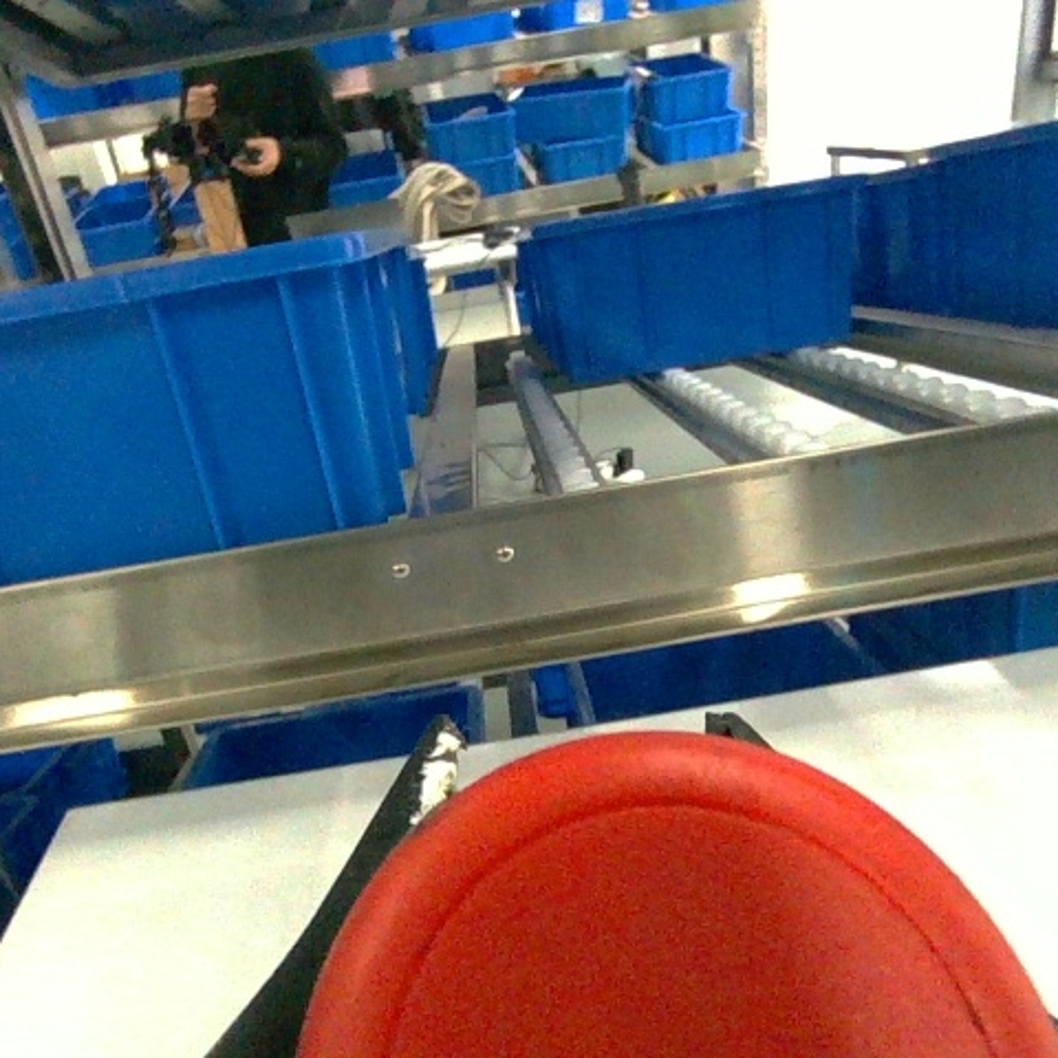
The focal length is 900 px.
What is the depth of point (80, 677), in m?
0.493
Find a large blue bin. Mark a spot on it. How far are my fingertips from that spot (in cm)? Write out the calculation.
Where the fingertips would meet: at (587, 752), depth ≈ 10.0 cm
Large blue bin: at (724, 276), depth ≈ 93.5 cm
Ahead = object depth - fingertip depth = 93.5 - 10.0 = 83.5 cm
Right of the fingertips ≈ 21.6 cm
Down from the fingertips ≈ -31.0 cm
Straight-line distance = √(ahead² + right² + down²) = √(83.5² + 21.6² + (-31.0)²) = 91.7 cm
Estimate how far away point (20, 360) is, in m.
0.443
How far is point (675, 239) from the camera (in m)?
0.918
